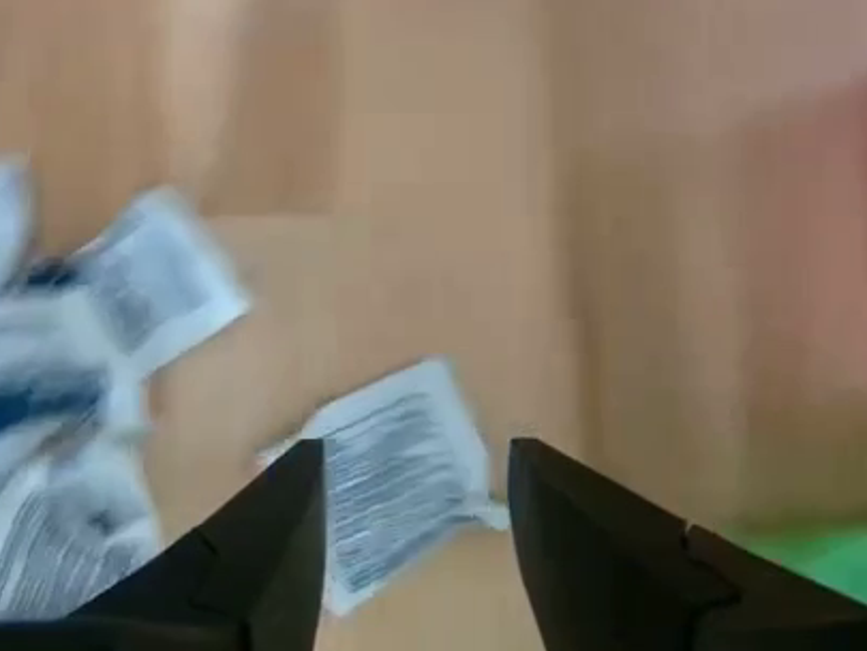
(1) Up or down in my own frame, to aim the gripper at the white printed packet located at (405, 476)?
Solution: down
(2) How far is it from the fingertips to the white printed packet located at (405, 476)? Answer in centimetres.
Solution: 5.9
